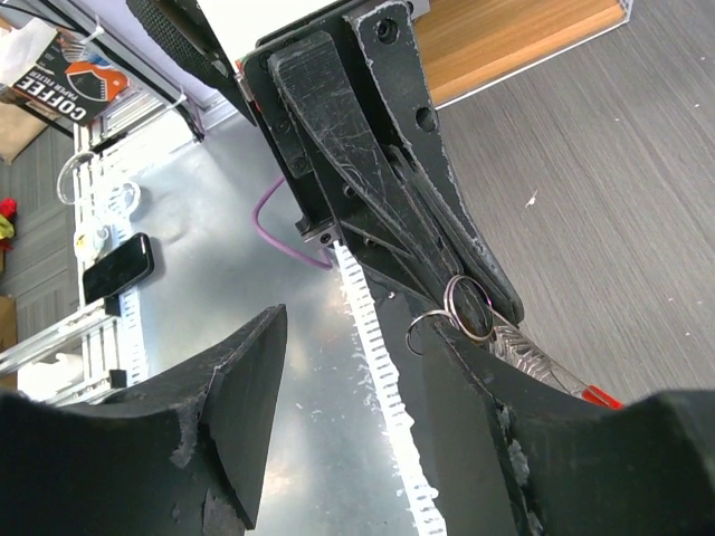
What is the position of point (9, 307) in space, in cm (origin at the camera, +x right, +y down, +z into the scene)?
(-167.6, 19.2, 207.4)

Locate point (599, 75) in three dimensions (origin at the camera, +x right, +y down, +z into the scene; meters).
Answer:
(0.275, -0.220, 0.496)

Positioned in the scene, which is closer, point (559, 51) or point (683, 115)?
point (683, 115)

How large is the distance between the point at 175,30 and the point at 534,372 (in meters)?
0.220

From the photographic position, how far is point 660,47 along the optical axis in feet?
1.567

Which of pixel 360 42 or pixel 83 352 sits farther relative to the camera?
pixel 83 352

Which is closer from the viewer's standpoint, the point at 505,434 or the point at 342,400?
the point at 505,434

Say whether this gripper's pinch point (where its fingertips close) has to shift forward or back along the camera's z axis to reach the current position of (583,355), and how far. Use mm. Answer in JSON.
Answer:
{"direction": "forward", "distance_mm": 284}

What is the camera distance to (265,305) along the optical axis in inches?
23.16

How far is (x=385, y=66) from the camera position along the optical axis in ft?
0.499

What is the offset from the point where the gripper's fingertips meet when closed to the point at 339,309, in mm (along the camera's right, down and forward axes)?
(-22, 35, 396)

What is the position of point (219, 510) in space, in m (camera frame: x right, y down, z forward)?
(-0.026, 0.046, 0.082)

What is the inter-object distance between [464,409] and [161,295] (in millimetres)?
659

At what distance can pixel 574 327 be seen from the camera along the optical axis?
1.453 ft

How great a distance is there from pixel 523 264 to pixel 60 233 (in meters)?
2.263

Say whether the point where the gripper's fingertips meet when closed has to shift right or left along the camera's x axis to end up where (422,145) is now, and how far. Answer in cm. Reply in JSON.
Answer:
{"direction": "right", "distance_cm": 2.6}

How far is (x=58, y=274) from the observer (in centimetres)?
200.2

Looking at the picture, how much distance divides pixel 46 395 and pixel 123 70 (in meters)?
0.524

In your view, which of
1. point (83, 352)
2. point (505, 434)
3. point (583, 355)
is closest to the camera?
point (505, 434)

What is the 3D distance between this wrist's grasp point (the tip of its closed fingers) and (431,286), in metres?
0.040

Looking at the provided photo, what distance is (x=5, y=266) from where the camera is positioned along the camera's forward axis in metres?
2.189

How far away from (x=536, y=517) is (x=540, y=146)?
0.508 metres

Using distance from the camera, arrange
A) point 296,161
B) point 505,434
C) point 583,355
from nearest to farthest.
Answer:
1. point 505,434
2. point 296,161
3. point 583,355

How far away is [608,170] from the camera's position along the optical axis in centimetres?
46.7

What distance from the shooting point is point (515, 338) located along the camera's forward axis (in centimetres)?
15.7

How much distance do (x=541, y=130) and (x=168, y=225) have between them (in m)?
0.558

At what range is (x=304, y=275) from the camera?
1.895 ft
